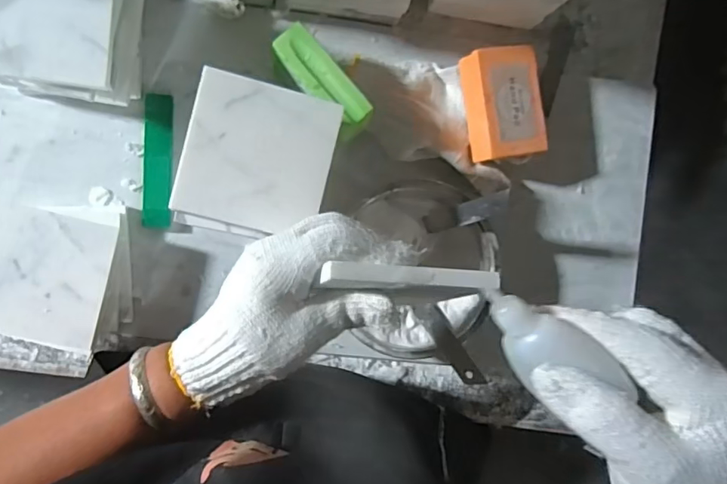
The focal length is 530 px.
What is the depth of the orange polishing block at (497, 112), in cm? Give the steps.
Edge pixels: (494, 46), (510, 159)
Real span ≈ 10.1 cm
Apparent span = √((510 − 494)² + (159 − 46)²) = 114 px
Distance from the camera = focal length × real span ÷ apparent span = 530 × 10.1 ÷ 114 = 47.0 cm
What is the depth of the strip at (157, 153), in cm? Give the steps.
Edge pixels: (159, 93), (156, 229)
Real span ≈ 11.9 cm
Apparent span = √((159 − 156)² + (229 − 93)²) = 136 px
Distance from the camera = focal length × real span ÷ apparent span = 530 × 11.9 ÷ 136 = 46.4 cm
